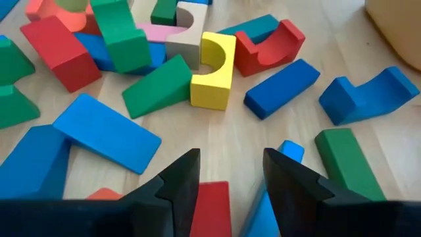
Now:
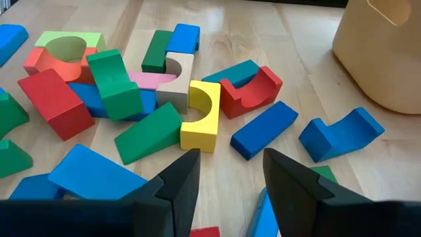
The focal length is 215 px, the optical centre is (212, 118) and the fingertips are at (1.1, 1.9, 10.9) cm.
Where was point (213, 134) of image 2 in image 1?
[226, 89]
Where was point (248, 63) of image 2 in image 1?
[268, 18]
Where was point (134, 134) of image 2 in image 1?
[142, 88]
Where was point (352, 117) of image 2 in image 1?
[384, 77]
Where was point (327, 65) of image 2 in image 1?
[356, 23]
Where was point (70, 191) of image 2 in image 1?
[78, 141]
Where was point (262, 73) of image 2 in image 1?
[282, 27]
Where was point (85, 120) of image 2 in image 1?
[91, 71]
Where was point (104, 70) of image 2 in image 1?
[110, 17]
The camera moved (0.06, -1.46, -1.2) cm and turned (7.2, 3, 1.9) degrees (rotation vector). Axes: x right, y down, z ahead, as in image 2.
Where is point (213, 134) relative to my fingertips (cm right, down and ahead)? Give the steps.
Same point in image 1: (226, 89)
Lens distortion: small
Corrected for the turn = (226, 89) rotated by (-7.2, -3, -1.9) degrees = (214, 116)
Disparity in y = 116 - 134 = -18 px
Pixels from centre = 116 - 118 = -2 px
Depth = (focal length * move down - pixels from centre * move ahead) / disparity = (215 * (-1.46) - (-2) * (-1.2)) / (-18) = (-313.9 - 2.4) / (-18) = -316.3 / (-18) = 17.6 cm
Right of the camera = (x - centre x) * depth / focal length = (213 - 212) * 17.6 / 215 = 0.1 cm
Down from the camera = (y - centre y) * depth / focal length = (134 - 118) * 17.6 / 215 = 1.3 cm
From the fingertips = (right, down, depth) - fingertips = (0.1, 1.3, 17.6) - (1.1, 1.9, 10.9) = (-1.0, -0.6, 6.7) cm
Is that point where the fingertips would close? no
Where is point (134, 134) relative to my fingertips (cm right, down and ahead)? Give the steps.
Same point in image 1: (142, 88)
Lens distortion: small
Corrected for the turn = (142, 88) rotated by (-7.2, -3, -1.9) degrees = (129, 117)
Disparity in y = 117 - 134 = -17 px
Pixels from centre = 117 - 118 = -1 px
Depth = (focal length * move down - pixels from centre * move ahead) / disparity = (215 * (-1.46) - (-1) * (-1.2)) / (-17) = (-313.9 - 1.2) / (-17) = -315.1 / (-17) = 18.5 cm
Right of the camera = (x - centre x) * depth / focal length = (134 - 212) * 18.5 / 215 = -6.7 cm
Down from the camera = (y - centre y) * depth / focal length = (134 - 118) * 18.5 / 215 = 1.4 cm
From the fingertips = (right, down, depth) - fingertips = (-6.7, 1.4, 18.5) - (1.1, 1.9, 10.9) = (-7.8, -0.5, 7.6) cm
Is that point where the fingertips would close? no
